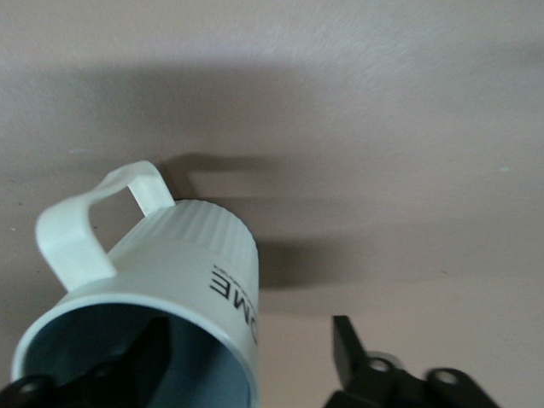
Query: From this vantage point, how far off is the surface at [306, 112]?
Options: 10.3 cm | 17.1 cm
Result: 17.1 cm
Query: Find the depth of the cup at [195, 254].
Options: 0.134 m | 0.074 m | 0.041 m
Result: 0.134 m
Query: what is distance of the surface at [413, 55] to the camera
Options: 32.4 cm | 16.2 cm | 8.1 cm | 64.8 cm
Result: 16.2 cm
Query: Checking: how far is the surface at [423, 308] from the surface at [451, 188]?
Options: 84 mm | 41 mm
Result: 84 mm
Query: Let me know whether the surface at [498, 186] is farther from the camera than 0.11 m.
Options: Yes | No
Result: Yes
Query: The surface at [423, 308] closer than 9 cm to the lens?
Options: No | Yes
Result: No
